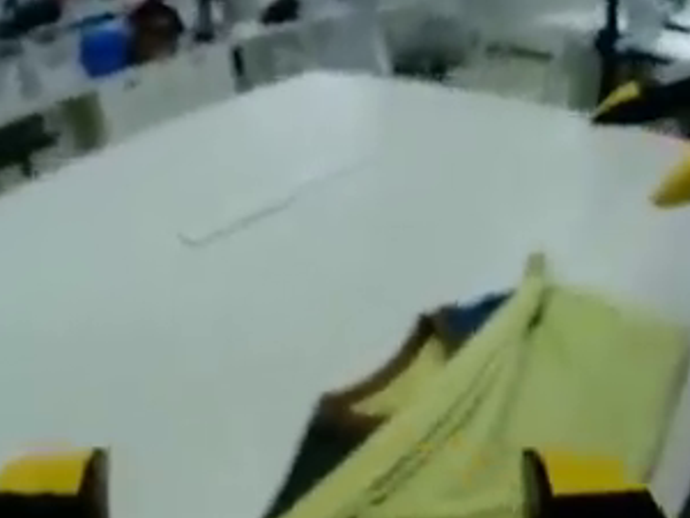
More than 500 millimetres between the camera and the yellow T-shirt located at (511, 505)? no
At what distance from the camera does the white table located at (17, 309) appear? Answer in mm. That's 506 millimetres.
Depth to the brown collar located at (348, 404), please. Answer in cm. Somewhere near 35.3 centimetres.
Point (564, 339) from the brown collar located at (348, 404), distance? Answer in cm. 19.2 centimetres or so.
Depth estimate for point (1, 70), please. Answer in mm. I'd estimate 1727 millimetres.
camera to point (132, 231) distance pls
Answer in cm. Maybe 64.0 centimetres.
